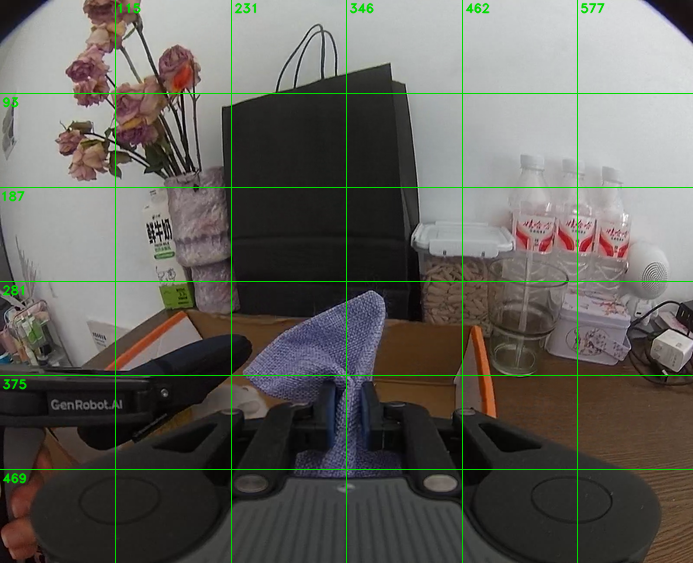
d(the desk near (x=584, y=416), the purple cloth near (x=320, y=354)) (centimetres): 26.2
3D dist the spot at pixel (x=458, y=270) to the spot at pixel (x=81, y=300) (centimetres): 132.2
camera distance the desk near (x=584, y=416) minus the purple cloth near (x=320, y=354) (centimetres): 7.4
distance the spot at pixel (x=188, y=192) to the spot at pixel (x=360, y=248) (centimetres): 27.5
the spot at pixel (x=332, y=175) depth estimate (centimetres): 34.9
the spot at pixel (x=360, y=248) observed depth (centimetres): 37.5
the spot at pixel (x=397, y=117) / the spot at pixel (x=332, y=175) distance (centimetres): 10.1
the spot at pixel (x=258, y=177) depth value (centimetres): 38.6
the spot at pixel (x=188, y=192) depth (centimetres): 41.3
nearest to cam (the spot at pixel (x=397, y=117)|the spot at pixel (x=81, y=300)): spot at pixel (x=397, y=117)
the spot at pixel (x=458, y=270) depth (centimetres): 34.9
